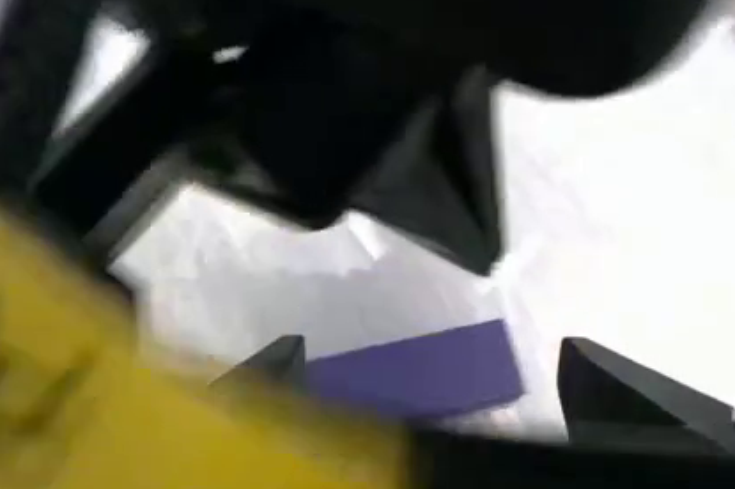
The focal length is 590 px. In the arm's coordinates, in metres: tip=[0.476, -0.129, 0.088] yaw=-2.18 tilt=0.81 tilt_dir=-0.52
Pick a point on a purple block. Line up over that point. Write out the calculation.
Purple block: pixel (417, 369)
Going straight down, the gripper lands at: (434, 437)
Offset right in the image ≈ -0.005 m
Offset up in the image ≈ 0.022 m
Image right, in the arm's axes = (cos(yaw), sin(yaw)) = (cos(-2.18), sin(-2.18)) = (-0.572, -0.820)
Image up, in the arm's axes = (-sin(yaw), cos(yaw)) = (0.820, -0.572)
Move = offset right * image right + offset up * image up = -0.005 * (-0.572, -0.820) + 0.022 * (0.820, -0.572) = (0.021, -0.008) m
New position = tip + move = (0.476, -0.129) + (0.021, -0.008) = (0.497, -0.137) m
Length of the move = sqrt(0.021^2 + (-0.008)^2) = 0.022 m
Lined up already (within 0.02 m)? 0.022 >= 0.02, so no
